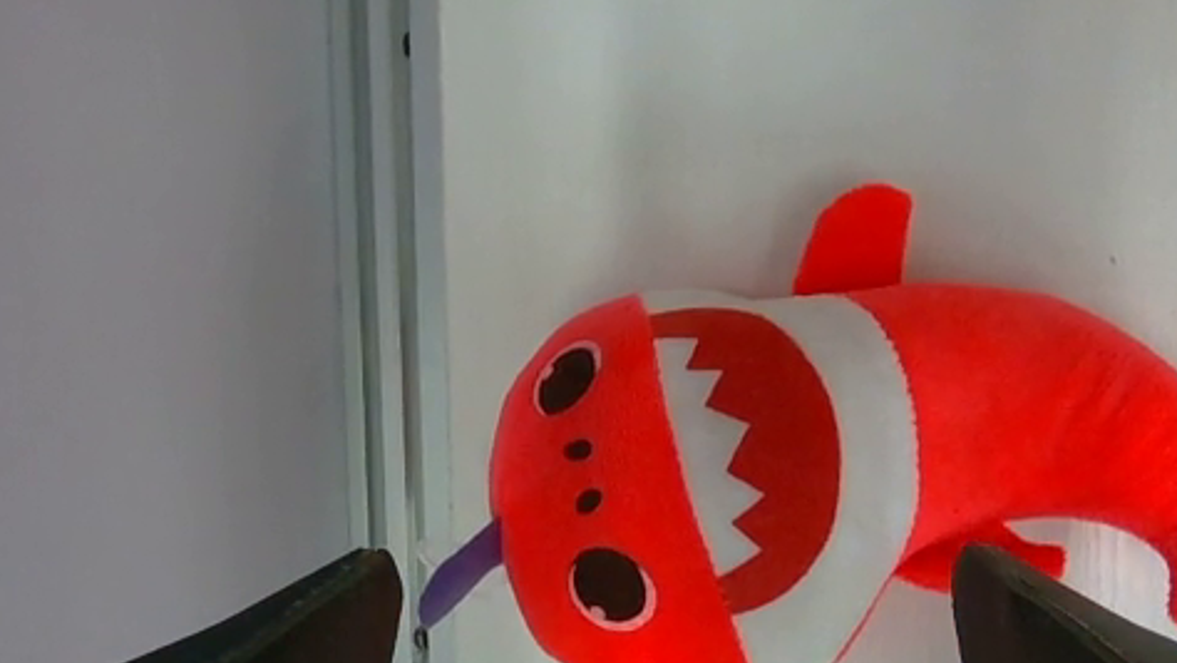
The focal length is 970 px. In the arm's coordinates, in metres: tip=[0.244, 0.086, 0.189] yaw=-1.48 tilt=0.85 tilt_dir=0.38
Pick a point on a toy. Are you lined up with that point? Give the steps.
Toy: pixel (721, 470)
Where the gripper would land if it went straight down: (789, 506)
Gap right in the image ≈ -0.015 m
Gap up in the image ≈ 0.008 m
Image right, in the arm's axes = (cos(yaw), sin(yaw)) = (cos(-1.48), sin(-1.48)) = (0.091, -0.996)
Image up, in the arm's axes = (-sin(yaw), cos(yaw)) = (0.996, 0.091)
Move = gap right × image right + gap up × image up = -0.015 × (0.091, -0.996) + 0.008 × (0.996, 0.091) = (0.007, 0.016) m
Goal = tip + move = (0.244, 0.086) + (0.007, 0.016) = (0.251, 0.102) m
Length of the move = √(0.007² + 0.016²) = 0.017 m
Lined up (within 0.02 m)? 0.017 < 0.02, so yes
